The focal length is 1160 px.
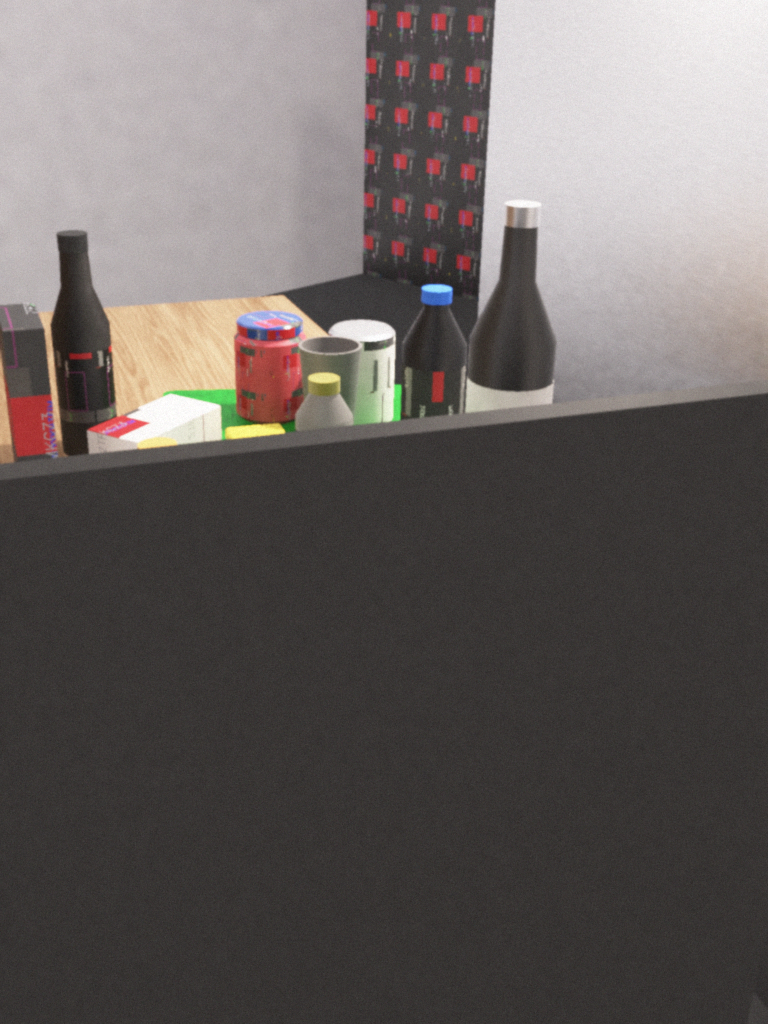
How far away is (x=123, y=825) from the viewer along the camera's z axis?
2.044 feet

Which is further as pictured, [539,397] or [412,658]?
[539,397]

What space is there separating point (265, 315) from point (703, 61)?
23.16 inches

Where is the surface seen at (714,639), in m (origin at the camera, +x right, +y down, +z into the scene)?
(0.206, 0.080, 0.722)

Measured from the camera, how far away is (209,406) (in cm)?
117.2

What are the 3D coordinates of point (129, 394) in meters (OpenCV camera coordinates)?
(-0.311, -0.144, 1.416)

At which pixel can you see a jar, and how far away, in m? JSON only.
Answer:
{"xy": [268, 366], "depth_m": 1.293}

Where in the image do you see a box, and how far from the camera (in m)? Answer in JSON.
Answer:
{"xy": [27, 383], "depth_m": 1.048}

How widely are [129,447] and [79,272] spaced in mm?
206

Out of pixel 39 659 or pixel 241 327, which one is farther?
pixel 241 327

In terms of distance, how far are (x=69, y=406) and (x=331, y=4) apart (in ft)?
12.25

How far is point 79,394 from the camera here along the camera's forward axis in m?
1.20

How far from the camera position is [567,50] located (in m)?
1.62

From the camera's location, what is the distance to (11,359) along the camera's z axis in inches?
40.73

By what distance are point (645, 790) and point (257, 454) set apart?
0.37 metres

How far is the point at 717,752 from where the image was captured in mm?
766

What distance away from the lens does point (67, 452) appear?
1234 mm

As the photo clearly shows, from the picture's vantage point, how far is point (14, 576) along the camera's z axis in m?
0.54

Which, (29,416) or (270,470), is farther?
(29,416)
